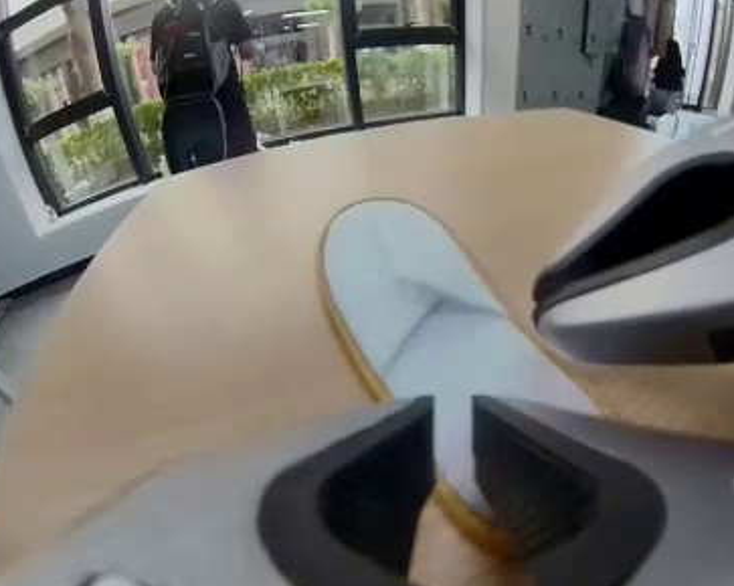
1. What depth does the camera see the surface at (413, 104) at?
Approx. 211.7 centimeters.
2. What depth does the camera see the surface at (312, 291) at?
Approx. 21.5 centimeters.
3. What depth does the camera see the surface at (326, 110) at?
Approx. 201.8 centimeters.
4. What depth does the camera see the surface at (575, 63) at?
Approx. 139.0 centimeters.
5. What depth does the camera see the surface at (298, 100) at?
Approx. 194.0 centimeters.
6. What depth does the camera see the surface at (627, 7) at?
Approx. 122.7 centimeters.
